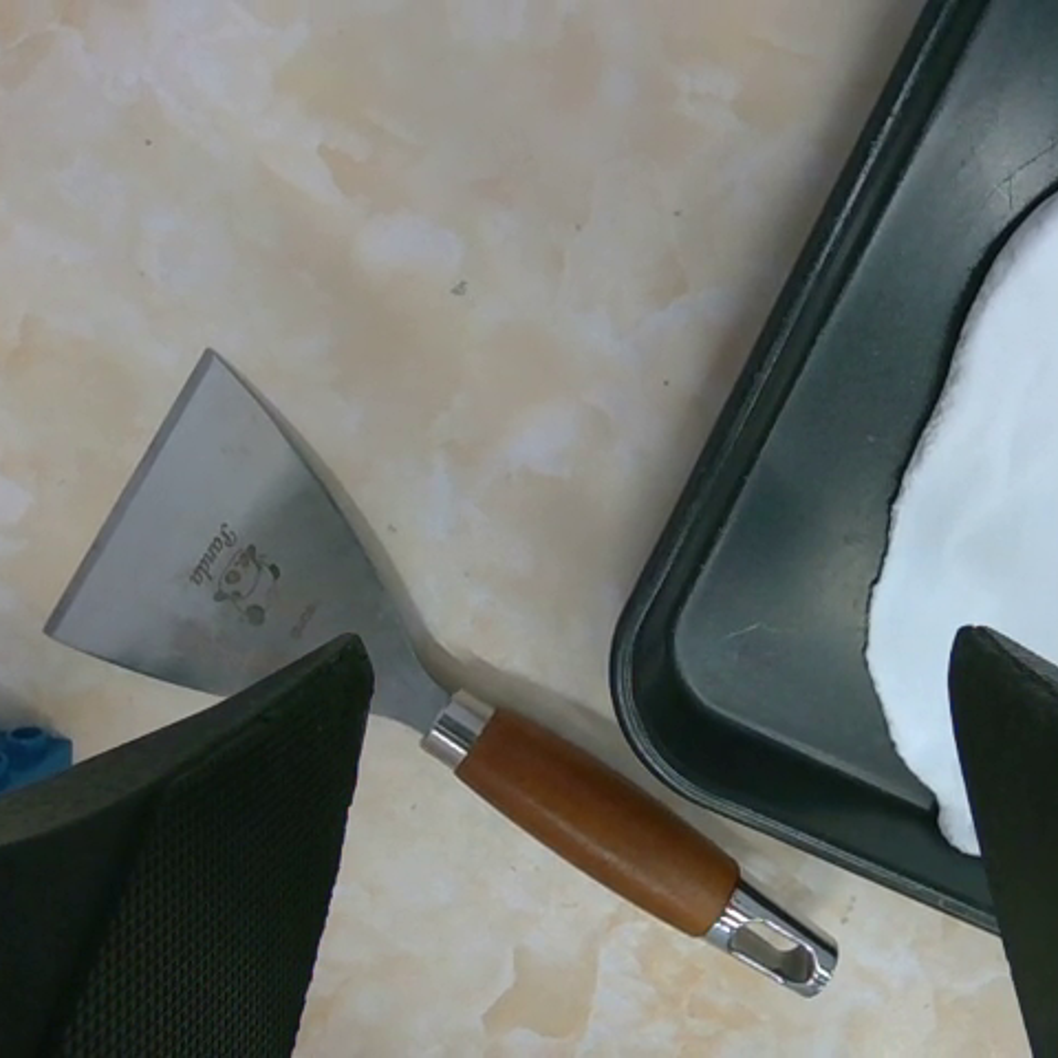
Operator: If the robot finishes with the wooden handle @ [536, 776] and moves on to the scraper @ [225, 578], is its sideways motion in the image to the right or left?
a. right
b. left
Robot: b
Operator: Suppose a bug flipped the camera feed horizontally. Would the scraper @ [225, 578] then show up to the right or left of the wooden handle @ [536, 776]?
a. left
b. right
Robot: b
